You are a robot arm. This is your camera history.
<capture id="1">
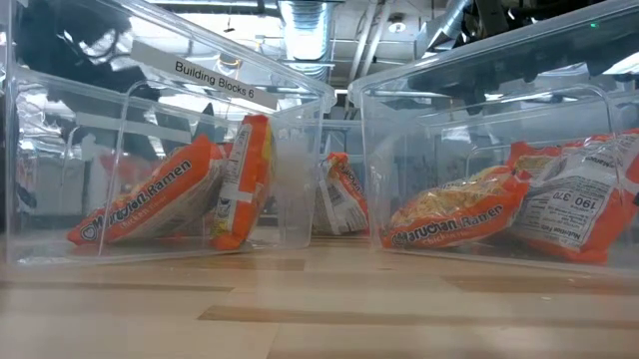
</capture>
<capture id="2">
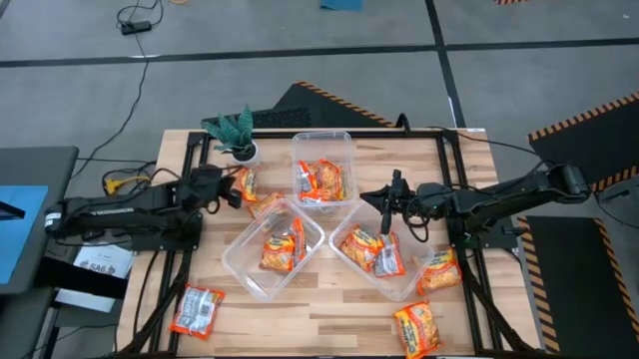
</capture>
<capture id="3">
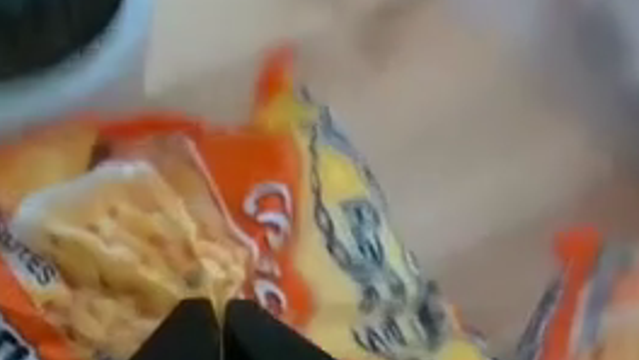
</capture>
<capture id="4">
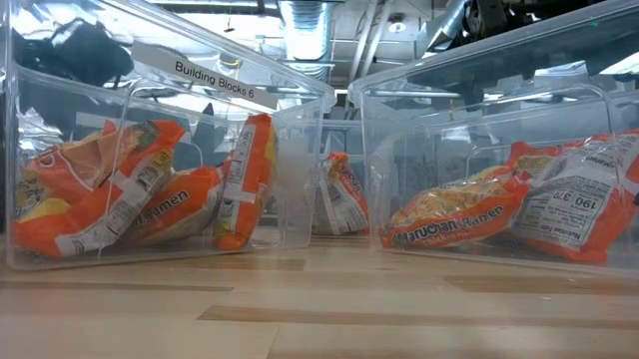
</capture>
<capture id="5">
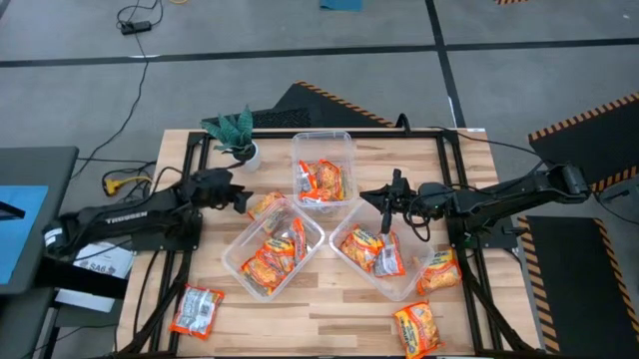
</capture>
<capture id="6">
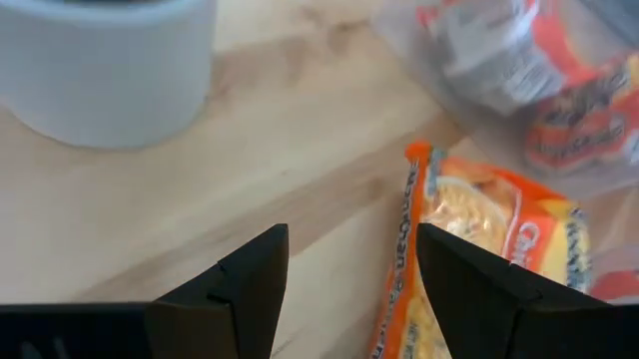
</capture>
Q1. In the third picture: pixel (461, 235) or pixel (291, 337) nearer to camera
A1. Pixel (291, 337).

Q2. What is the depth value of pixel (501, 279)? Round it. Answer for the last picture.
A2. About 7 cm.

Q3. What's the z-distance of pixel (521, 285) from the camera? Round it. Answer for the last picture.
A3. About 6 cm.

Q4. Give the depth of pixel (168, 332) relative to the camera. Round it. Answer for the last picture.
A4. About 4 cm.

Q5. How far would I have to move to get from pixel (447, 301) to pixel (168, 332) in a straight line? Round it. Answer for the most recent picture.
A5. About 7 cm.

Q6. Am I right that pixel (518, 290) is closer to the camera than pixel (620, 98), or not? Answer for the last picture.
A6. Yes.

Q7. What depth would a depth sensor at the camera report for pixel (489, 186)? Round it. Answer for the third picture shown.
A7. About 28 cm.

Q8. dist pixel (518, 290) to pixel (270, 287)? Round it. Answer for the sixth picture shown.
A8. About 6 cm.

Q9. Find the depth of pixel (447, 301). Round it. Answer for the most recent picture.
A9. About 8 cm.

